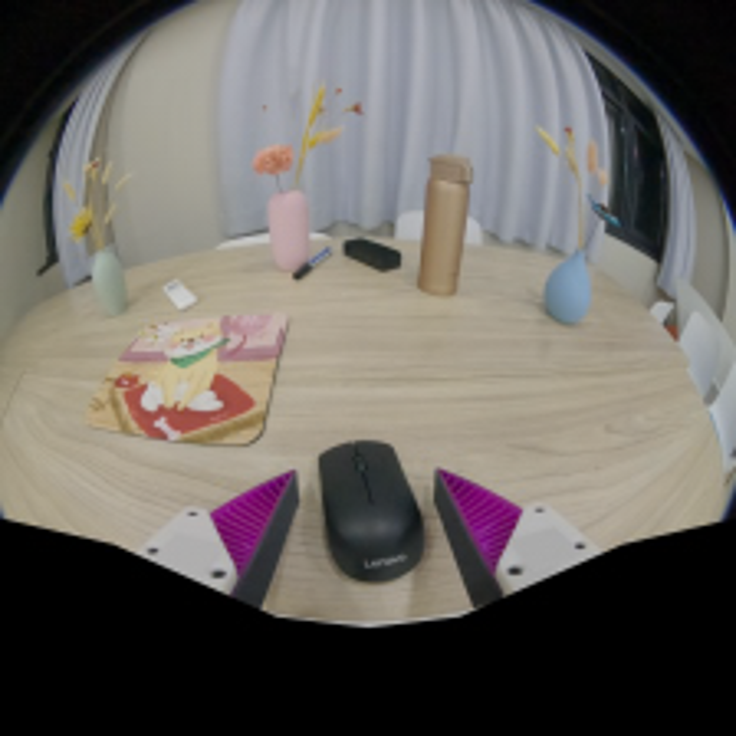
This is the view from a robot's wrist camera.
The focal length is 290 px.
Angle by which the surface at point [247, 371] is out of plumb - 89°
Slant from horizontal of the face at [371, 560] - 34°
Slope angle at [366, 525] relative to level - 7°
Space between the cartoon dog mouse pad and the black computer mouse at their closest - 67 millimetres
